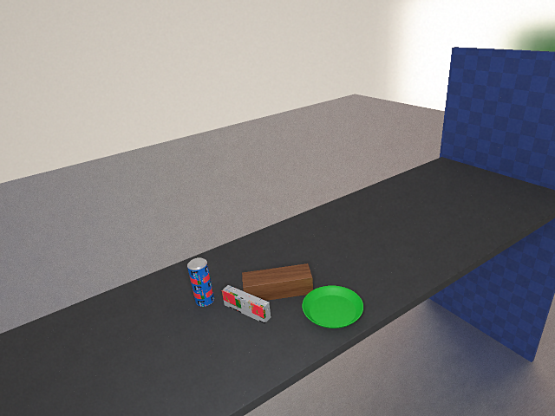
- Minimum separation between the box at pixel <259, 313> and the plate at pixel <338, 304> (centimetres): 8.5
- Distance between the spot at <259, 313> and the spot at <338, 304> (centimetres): 21.4
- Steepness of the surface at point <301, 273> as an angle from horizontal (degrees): 0
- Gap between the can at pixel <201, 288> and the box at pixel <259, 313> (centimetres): 3.5
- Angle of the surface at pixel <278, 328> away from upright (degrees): 90
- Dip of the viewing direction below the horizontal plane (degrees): 28
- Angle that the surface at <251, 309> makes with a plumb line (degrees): 0
